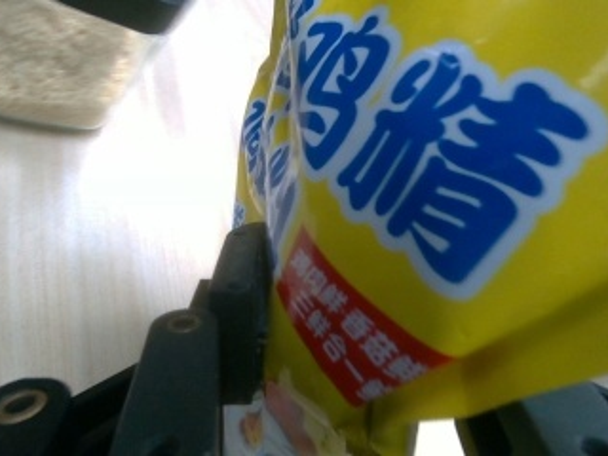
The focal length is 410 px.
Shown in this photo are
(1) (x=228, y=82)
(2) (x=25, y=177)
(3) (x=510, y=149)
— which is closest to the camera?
(3) (x=510, y=149)

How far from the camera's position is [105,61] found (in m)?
0.160

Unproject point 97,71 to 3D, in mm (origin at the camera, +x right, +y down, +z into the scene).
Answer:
(-83, -63, 160)

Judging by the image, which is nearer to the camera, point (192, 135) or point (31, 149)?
point (31, 149)

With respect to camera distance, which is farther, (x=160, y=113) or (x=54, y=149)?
(x=160, y=113)

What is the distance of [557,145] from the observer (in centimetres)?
4.4

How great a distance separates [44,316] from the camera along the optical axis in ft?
0.463

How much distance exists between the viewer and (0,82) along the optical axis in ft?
0.497

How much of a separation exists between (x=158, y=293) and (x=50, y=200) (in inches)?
2.24

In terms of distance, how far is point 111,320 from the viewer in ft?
0.513

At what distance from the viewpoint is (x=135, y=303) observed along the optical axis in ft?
0.543

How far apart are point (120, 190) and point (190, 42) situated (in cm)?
12.5

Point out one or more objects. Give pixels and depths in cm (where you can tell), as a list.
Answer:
- yellow seasoning bag (468, 171): 4.8 cm
- container (14, 65)

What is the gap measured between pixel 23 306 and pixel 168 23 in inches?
4.28

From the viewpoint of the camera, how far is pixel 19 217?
0.486 feet

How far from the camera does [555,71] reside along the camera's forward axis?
0.143ft

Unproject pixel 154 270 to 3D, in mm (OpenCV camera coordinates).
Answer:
(-65, 19, 177)

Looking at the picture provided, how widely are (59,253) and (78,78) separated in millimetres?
70
